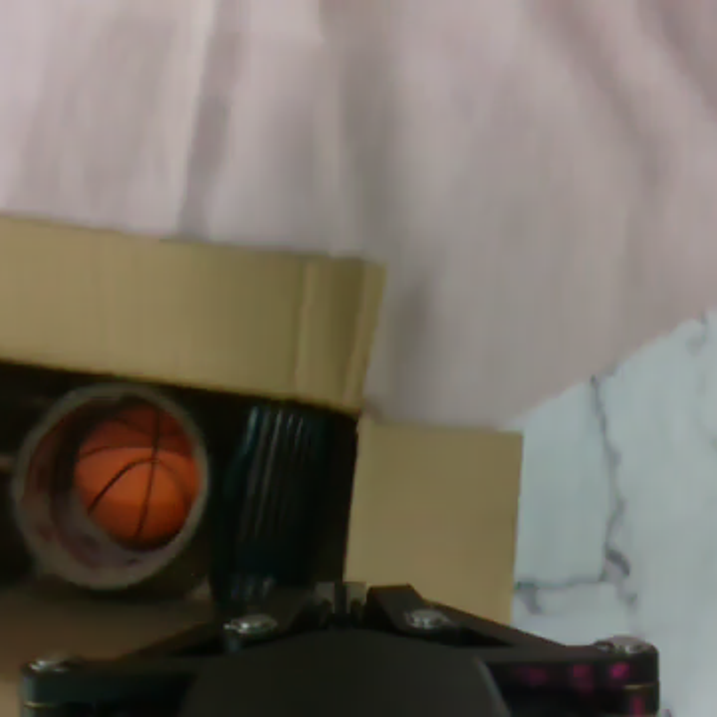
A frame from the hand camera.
Input: Teleop here, how wide is the small orange basketball near 136,459 so I can set the jaws (cm)? Tell me briefly.
Output: Roughly 5.7 cm.
Input: Range to the small orange basketball near 136,459 (cm)? Answer in a sentence.
Output: Its depth is about 38.9 cm.
